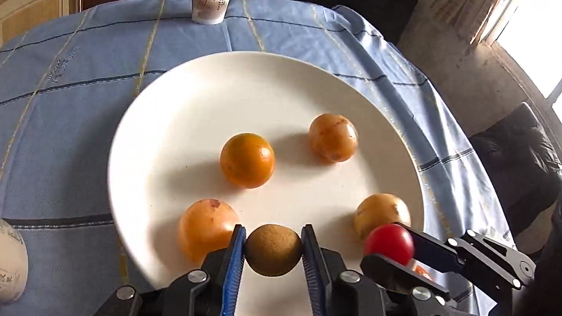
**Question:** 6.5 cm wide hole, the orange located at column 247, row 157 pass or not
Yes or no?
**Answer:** Yes

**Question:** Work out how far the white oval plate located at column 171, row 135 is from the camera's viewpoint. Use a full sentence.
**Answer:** From where the picture was taken, the white oval plate located at column 171, row 135 is about 17.5 cm away.

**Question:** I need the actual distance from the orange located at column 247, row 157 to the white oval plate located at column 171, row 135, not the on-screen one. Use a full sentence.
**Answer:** The orange located at column 247, row 157 and the white oval plate located at column 171, row 135 sit about 7.1 cm from each other.

